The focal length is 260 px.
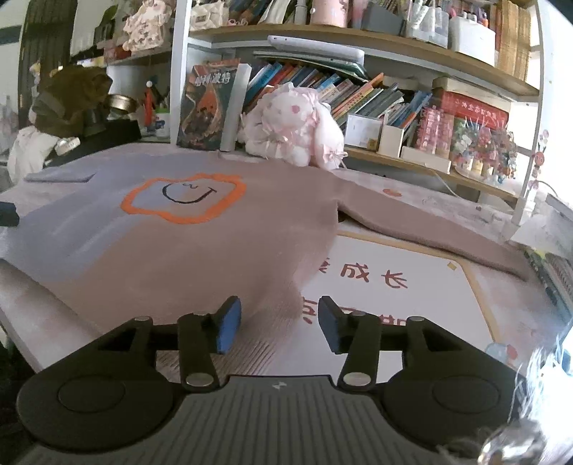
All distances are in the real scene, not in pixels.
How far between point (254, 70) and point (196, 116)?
20.6 centimetres

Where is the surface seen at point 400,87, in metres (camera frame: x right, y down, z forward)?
(0.322, -0.394, 0.565)

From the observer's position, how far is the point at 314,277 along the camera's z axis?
0.726 feet

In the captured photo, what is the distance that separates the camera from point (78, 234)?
22.8 cm

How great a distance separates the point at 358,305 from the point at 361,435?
0.535 feet

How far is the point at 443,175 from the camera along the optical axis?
520 mm

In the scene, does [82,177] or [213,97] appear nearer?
[82,177]

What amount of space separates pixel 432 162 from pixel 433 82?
276 millimetres

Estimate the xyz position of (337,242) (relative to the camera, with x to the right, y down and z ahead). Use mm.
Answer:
(63, 5, 276)

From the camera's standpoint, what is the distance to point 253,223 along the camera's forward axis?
0.904 ft

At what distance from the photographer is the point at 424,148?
1.789ft

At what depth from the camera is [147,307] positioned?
0.147 metres

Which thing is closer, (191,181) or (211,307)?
(211,307)

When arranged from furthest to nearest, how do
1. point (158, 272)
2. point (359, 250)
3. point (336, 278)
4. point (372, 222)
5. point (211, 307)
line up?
1. point (372, 222)
2. point (359, 250)
3. point (336, 278)
4. point (158, 272)
5. point (211, 307)

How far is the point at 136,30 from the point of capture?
54.1 centimetres

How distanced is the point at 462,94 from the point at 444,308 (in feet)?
1.936

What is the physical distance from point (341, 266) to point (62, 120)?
855 mm

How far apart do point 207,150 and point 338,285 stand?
518mm

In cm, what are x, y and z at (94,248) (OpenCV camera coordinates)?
(-17.4, 0.9, 21.1)

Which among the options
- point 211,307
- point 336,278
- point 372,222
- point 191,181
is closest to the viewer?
point 211,307

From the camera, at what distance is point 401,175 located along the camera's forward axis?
0.582m

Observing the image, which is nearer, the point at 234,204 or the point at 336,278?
the point at 336,278

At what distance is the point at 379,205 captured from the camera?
1.233 feet
